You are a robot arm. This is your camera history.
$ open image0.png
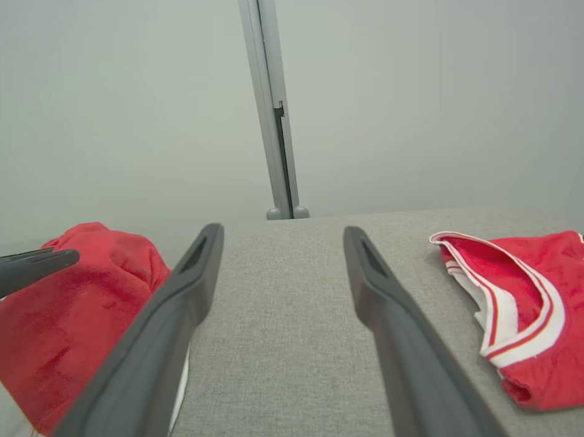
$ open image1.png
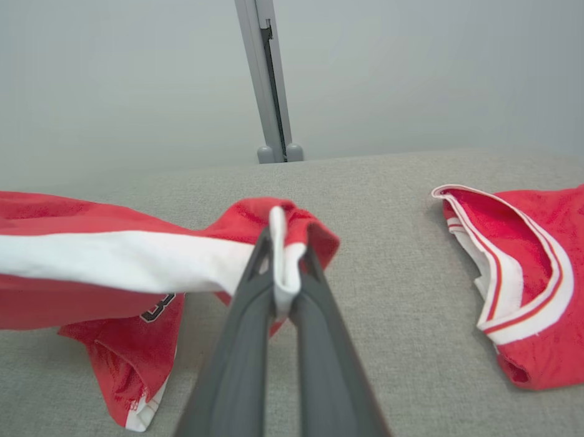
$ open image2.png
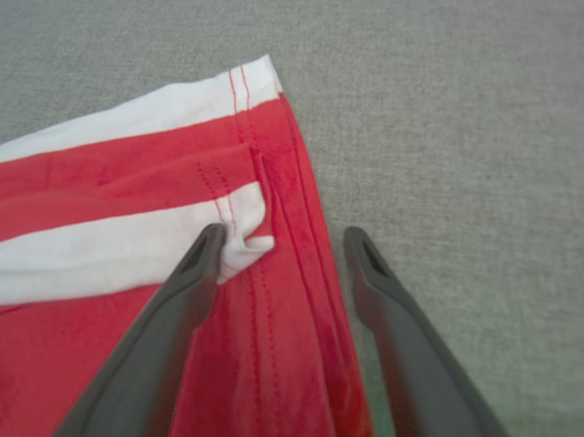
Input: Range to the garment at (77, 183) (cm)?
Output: 11.1 cm
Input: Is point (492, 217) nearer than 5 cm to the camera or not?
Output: nope
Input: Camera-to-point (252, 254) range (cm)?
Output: 9.6 cm
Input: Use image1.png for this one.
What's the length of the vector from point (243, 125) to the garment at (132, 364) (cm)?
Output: 57.9 cm
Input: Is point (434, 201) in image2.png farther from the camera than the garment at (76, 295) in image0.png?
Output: nope
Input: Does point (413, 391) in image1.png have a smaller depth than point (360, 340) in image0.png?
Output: yep
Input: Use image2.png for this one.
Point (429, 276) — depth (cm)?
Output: 9.0 cm
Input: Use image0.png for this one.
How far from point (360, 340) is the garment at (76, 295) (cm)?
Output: 22.3 cm
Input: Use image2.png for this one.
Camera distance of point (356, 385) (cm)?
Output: 8.2 cm
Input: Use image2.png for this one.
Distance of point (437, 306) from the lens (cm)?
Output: 8.7 cm
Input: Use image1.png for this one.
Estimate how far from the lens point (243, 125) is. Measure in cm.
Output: 69.3 cm
